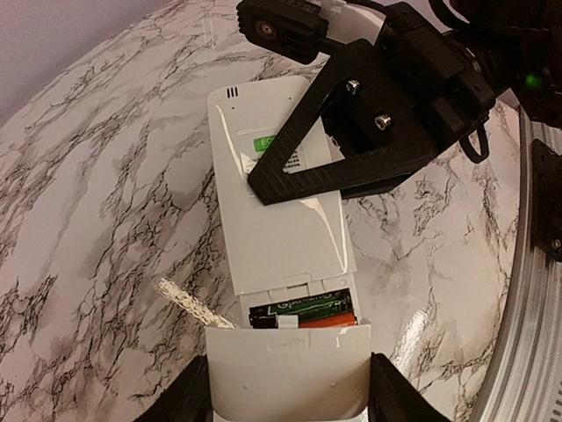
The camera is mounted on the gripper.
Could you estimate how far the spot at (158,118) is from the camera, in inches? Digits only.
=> 12.2
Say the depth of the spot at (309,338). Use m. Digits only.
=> 0.090
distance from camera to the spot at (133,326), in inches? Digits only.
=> 8.1
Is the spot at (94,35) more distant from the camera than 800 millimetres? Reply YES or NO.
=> NO
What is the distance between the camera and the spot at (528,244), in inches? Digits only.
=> 10.2
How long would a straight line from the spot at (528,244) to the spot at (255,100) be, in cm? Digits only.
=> 32.6
